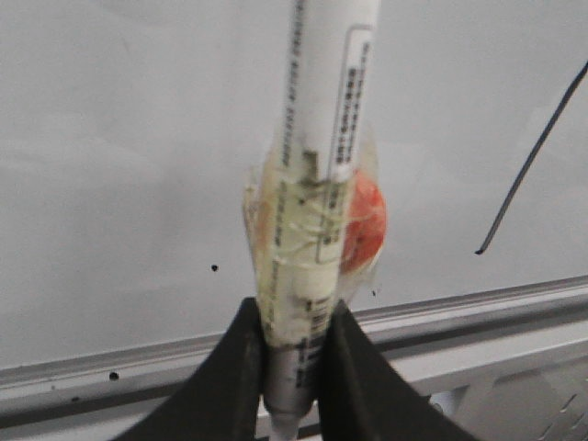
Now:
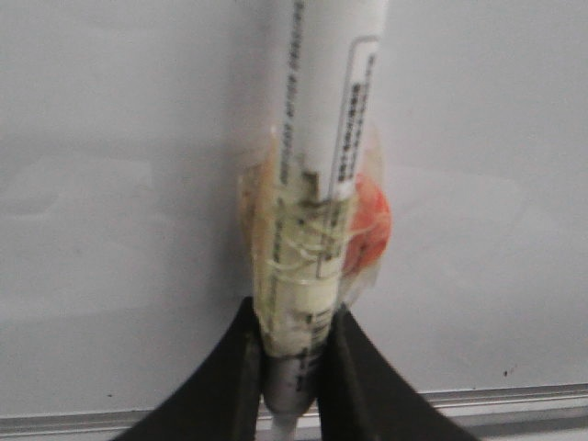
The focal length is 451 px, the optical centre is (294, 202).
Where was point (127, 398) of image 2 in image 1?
[14, 352]
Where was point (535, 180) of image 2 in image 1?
hidden
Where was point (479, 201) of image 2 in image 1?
hidden
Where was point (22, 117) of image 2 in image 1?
out of view
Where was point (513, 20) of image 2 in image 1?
out of view
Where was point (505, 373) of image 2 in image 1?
[373, 292]
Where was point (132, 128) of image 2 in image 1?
out of view
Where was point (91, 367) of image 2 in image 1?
out of view
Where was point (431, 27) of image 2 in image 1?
out of view
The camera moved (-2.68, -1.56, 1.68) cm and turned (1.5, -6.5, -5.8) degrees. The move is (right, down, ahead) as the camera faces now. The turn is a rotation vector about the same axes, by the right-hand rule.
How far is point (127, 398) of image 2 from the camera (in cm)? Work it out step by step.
Match in image 1: (14, 352)
Lens distortion: small
Corrected for the turn = (14, 352) rotated by (-1.5, 6.5, 5.8) degrees = (65, 330)
Parallax in y = 330 - 398 = -68 px
Pixels from centre = 330 - 202 = 128 px
Depth = (focal length * move down - pixels from centre * move ahead) / parallax = (451 * (-1.56) - 128 * 1.68) / (-68) = (-703.56 - 215.04) / (-68) = -918.6 / (-68) = 13.5 cm
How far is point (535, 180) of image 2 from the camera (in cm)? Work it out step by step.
Match in image 1: hidden, so can't triangulate
Estimated depth ~ 11.5 cm
